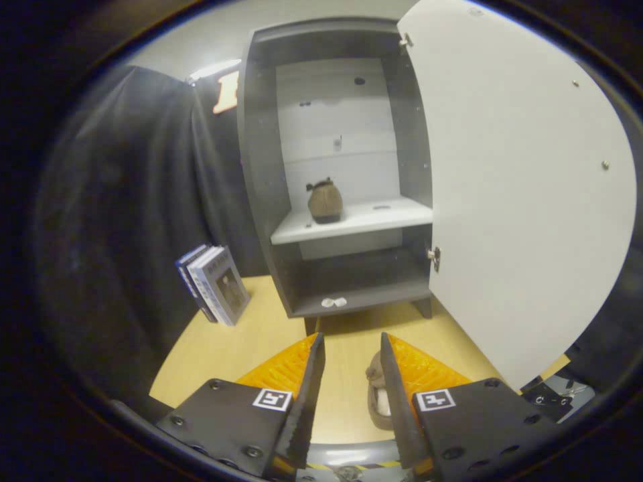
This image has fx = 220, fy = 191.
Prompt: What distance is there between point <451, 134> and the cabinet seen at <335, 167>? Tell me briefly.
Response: ~400 mm

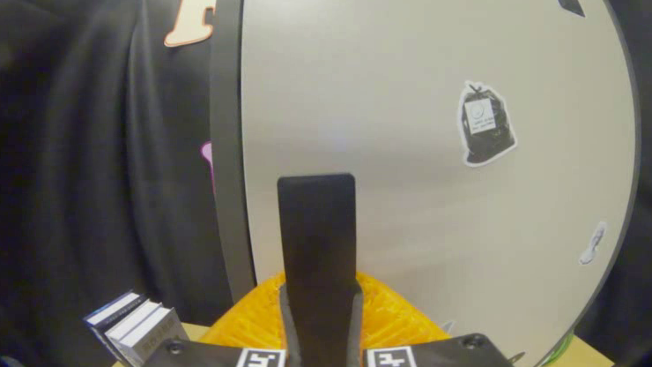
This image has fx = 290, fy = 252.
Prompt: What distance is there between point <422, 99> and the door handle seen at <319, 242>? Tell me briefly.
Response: ~96 mm

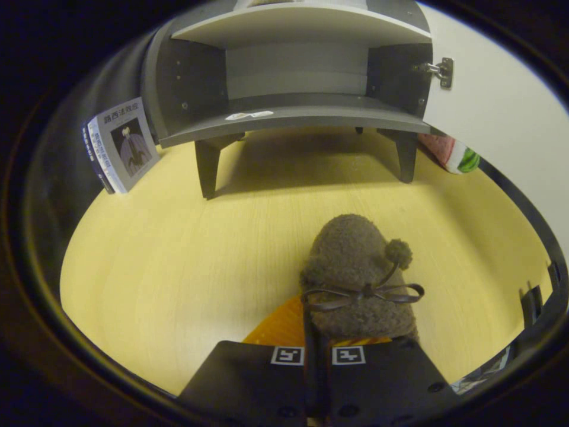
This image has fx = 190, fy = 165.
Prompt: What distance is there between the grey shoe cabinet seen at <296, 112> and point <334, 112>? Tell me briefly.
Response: ~46 mm

